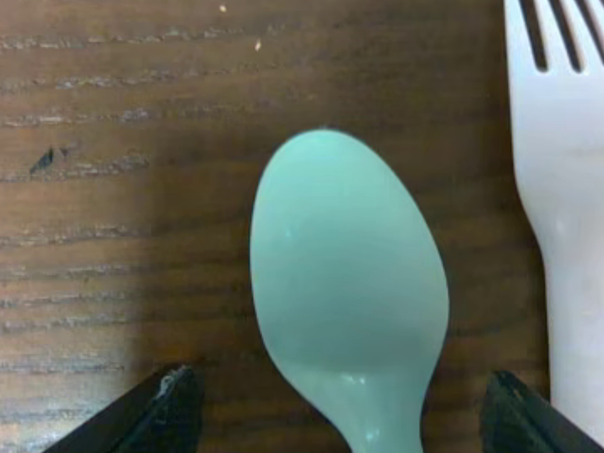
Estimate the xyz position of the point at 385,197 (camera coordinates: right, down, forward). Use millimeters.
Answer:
(15, -5, 99)

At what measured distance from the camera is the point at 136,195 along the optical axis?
0.329 feet

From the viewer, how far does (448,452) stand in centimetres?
10.3

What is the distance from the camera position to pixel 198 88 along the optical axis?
101 millimetres

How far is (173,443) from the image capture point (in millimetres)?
89

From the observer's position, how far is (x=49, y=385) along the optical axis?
0.099 m

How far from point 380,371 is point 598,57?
7.1cm

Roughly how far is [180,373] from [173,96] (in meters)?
0.050

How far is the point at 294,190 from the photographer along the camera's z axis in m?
0.098

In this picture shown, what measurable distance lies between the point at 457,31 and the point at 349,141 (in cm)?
3.1

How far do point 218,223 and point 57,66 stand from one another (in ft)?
0.133

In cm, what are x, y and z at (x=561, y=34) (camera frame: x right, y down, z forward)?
(5.1, -3.8, 10.3)

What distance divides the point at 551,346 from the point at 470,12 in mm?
67

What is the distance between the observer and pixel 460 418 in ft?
0.337

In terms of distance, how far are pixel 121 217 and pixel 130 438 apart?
1.60 inches

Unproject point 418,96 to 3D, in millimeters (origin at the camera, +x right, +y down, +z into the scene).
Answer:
(23, -25, 103)

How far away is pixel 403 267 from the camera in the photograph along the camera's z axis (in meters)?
0.097

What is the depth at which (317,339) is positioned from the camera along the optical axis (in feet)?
0.313
